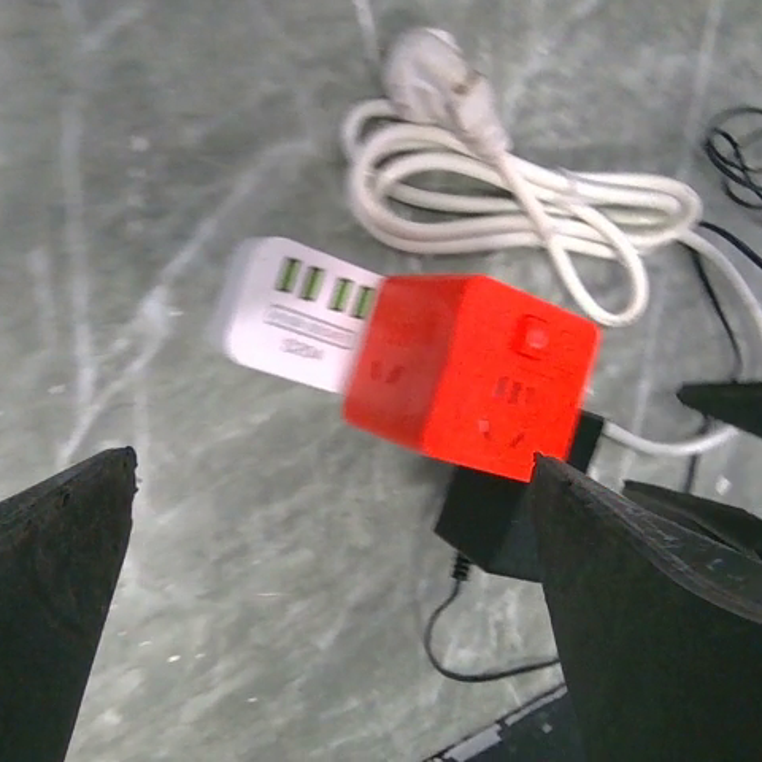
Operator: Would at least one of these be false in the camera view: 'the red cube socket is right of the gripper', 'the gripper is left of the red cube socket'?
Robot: no
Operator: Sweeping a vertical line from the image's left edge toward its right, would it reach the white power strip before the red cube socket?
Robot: yes
